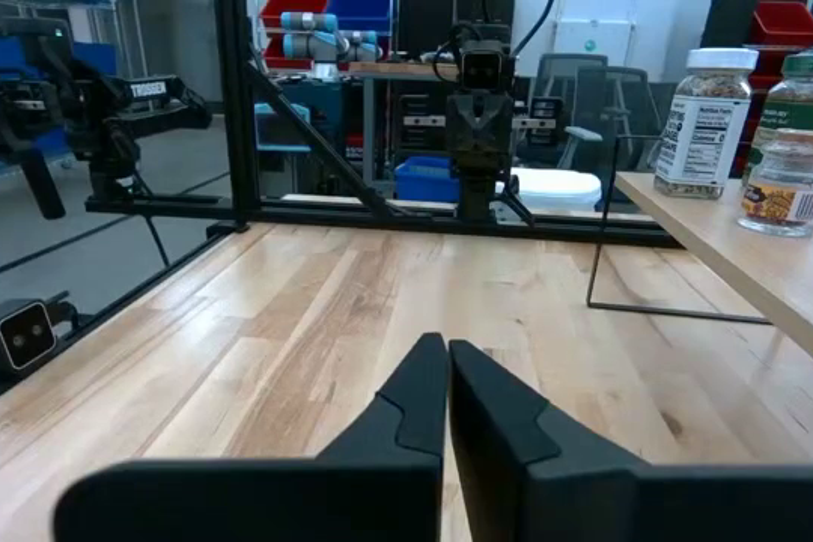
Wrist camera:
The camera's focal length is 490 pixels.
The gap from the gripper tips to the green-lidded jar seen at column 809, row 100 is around 17 inches.
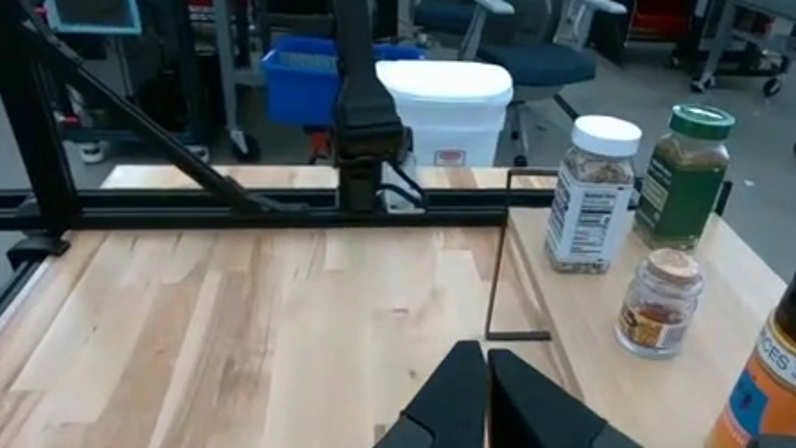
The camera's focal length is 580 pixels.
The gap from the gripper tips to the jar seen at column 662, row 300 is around 10 inches.
